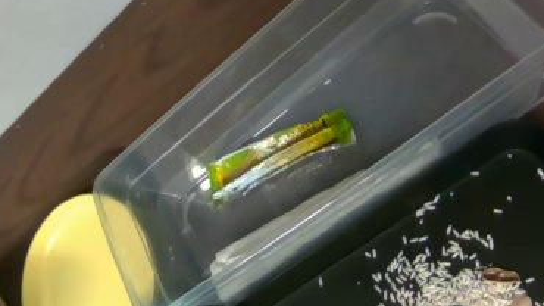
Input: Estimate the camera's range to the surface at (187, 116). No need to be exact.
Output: 38 cm.
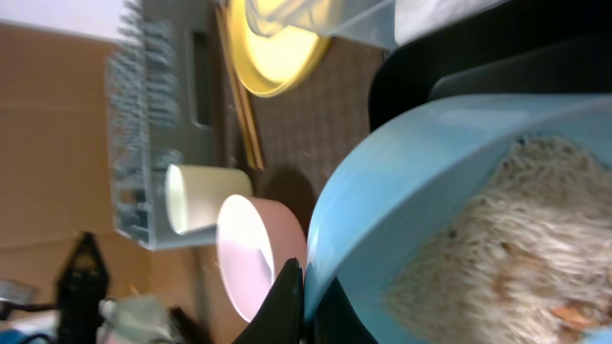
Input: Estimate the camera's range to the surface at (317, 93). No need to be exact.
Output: 26 cm.
